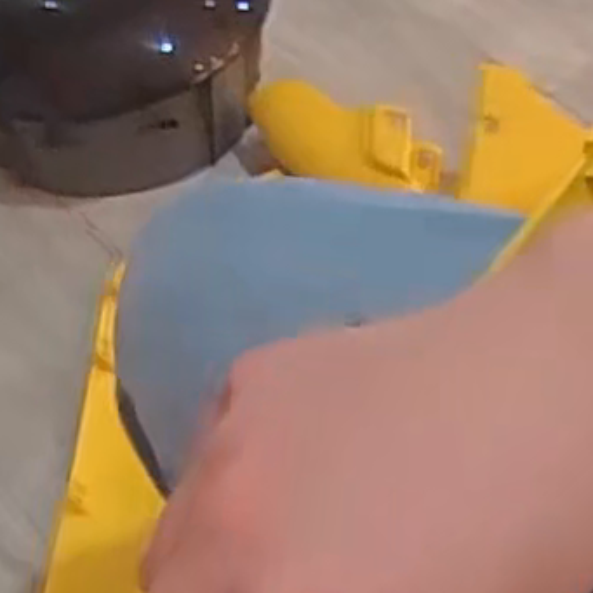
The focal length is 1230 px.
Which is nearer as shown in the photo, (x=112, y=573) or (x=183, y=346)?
(x=183, y=346)

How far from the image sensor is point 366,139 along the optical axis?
0.963 m

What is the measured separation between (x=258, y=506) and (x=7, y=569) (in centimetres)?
70.5

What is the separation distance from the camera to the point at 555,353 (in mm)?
271

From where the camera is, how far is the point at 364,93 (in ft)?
3.814

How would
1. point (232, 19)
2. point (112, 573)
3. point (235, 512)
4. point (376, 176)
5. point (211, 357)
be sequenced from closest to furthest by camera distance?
point (235, 512) < point (211, 357) < point (112, 573) < point (376, 176) < point (232, 19)

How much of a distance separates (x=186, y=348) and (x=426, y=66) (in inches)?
30.85

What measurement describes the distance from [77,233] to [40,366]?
5.10 inches

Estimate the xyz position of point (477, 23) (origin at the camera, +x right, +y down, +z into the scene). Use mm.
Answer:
(176, -266, 1194)

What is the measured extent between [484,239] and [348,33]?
79.4 cm

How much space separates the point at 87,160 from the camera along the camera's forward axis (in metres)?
1.016

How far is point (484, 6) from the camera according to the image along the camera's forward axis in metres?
1.200

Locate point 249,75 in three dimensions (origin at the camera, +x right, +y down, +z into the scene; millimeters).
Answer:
(-40, -191, 1052)

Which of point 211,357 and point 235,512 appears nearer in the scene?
point 235,512

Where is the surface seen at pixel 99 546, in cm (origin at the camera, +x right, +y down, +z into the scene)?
(-14.1, 17.8, 89.0)

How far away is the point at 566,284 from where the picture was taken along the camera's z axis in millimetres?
281

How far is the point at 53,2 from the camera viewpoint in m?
1.040

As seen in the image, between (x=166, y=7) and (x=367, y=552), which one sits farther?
(x=166, y=7)

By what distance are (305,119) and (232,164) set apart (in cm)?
14.6

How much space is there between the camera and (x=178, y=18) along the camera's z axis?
3.421 feet

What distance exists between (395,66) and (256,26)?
0.169 meters

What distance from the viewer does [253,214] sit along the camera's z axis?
466 millimetres

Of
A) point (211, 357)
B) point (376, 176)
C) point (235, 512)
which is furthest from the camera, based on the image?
point (376, 176)
